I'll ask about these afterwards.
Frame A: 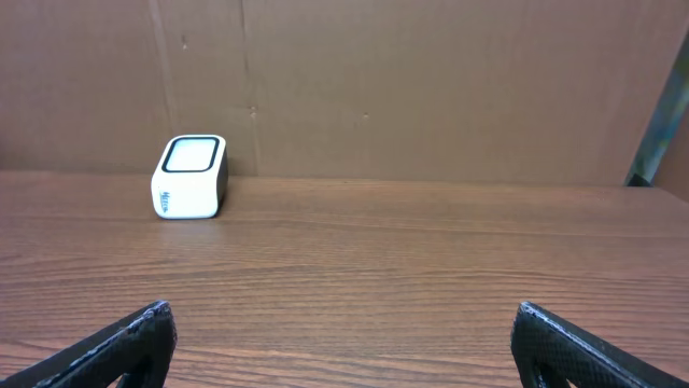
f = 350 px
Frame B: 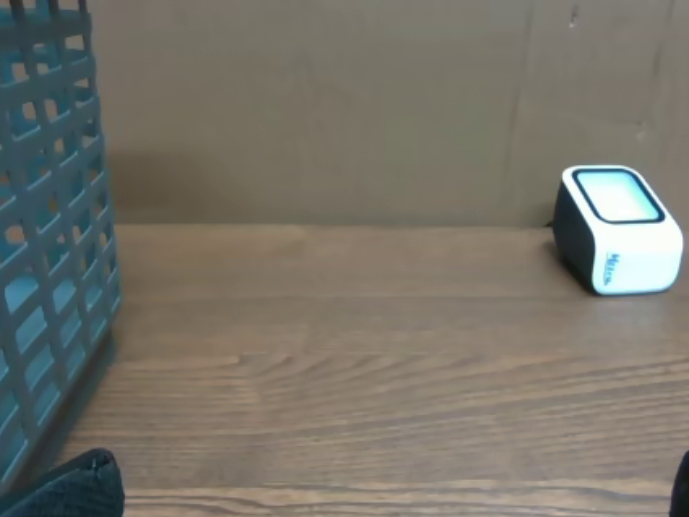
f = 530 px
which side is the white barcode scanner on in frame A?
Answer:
left
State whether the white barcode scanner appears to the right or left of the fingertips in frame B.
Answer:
right
